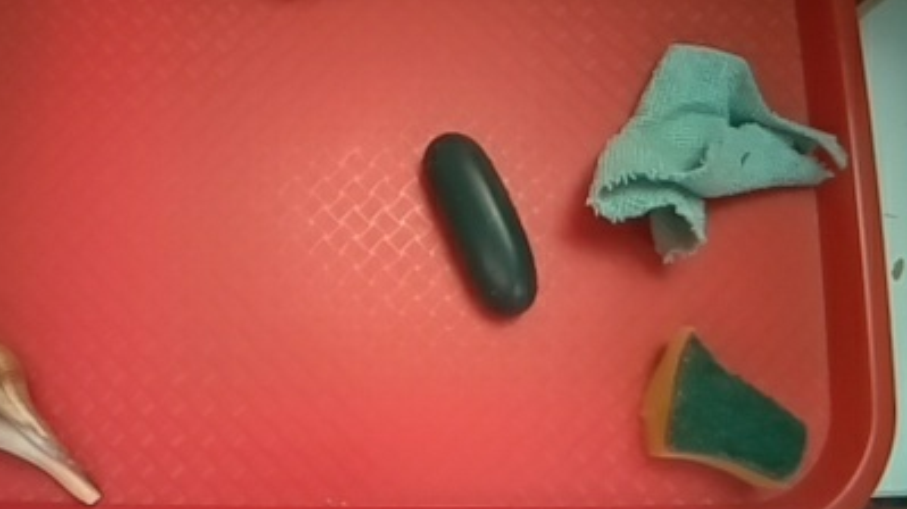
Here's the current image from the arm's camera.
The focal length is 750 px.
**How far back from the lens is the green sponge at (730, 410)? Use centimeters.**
27

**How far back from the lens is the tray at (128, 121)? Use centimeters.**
31

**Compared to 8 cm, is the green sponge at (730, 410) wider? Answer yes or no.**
No

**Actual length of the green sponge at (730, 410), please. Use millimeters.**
60

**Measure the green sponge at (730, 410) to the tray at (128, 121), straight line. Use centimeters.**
26

